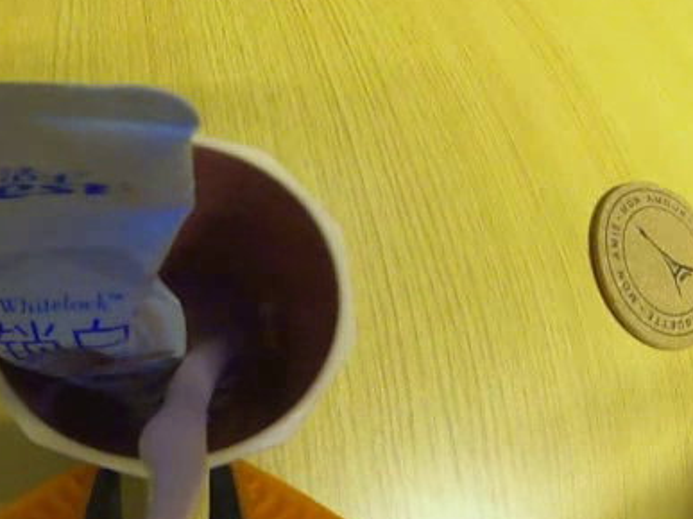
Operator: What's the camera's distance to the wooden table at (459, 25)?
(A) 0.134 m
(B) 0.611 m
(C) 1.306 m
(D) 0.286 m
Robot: D
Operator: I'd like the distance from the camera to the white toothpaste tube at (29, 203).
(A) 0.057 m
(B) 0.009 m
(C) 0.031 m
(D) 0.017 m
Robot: A
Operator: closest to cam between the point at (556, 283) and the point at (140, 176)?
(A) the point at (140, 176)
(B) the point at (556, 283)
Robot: A
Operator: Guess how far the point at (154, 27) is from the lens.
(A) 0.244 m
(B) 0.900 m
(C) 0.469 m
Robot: A
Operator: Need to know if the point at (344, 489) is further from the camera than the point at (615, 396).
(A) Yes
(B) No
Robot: B
